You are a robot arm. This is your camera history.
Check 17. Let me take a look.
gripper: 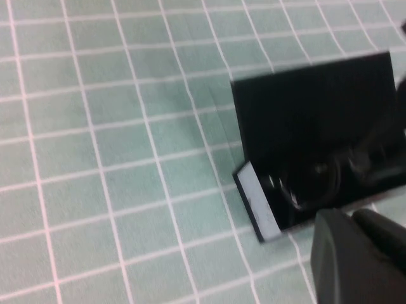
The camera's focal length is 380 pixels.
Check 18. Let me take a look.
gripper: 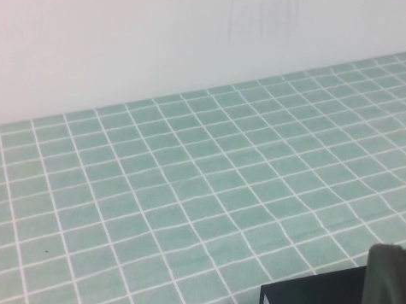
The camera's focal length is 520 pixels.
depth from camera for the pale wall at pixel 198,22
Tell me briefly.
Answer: Looks like 793mm.
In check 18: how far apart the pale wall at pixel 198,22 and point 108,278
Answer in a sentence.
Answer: My estimate is 425mm.
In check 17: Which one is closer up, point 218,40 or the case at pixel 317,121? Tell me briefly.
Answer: The case at pixel 317,121.
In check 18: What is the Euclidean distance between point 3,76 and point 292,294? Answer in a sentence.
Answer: I'd say 500mm.
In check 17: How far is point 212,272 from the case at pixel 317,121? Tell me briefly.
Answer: About 152mm apart.
